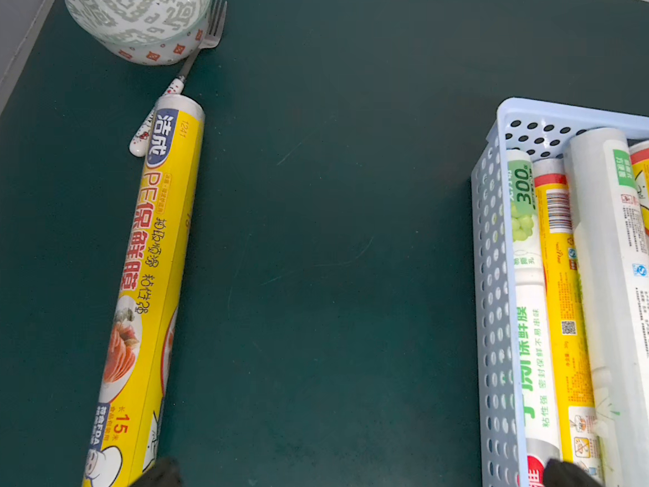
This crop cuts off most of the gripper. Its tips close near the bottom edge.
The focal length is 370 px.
Q1. Left/right offset of the fork at x=207, y=41 with respect to the end effector?
A1. 160 mm to the left

Q2. What advance is still needed to bring the fingertips level with the fork at x=207, y=41?
A2. Around 366 mm

Q3. Which vertical adjustment, up or down in the camera picture, aims the jaws straight at the fork at x=207, y=41?
A3. Up

